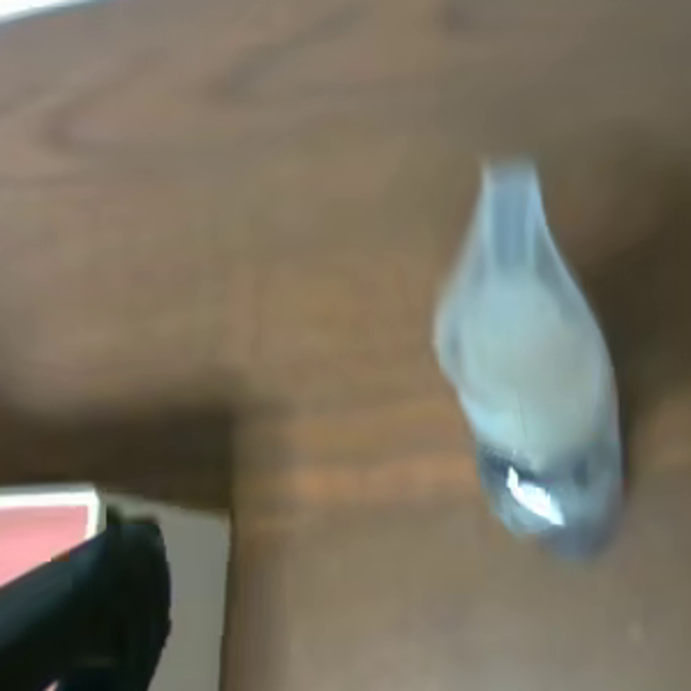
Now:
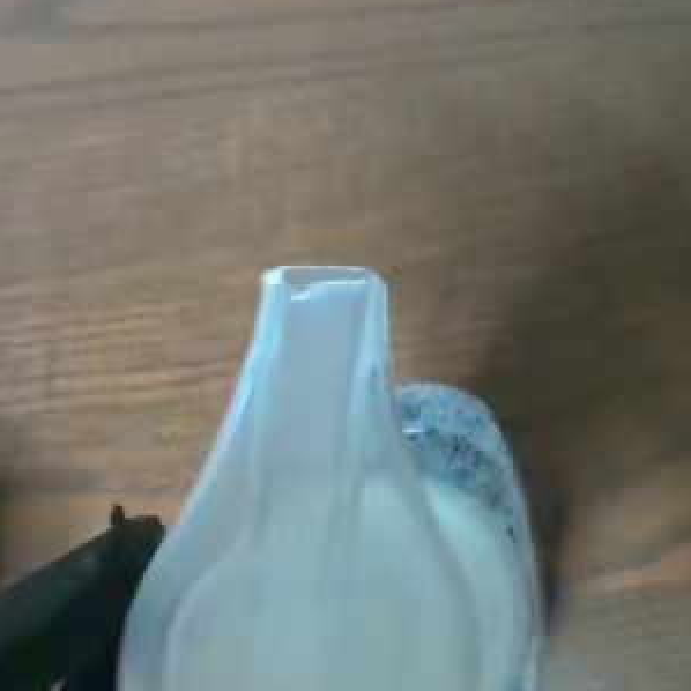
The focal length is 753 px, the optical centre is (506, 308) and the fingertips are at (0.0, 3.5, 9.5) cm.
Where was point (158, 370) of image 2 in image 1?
[341, 326]
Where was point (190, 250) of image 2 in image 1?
[359, 241]
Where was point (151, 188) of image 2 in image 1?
[325, 198]
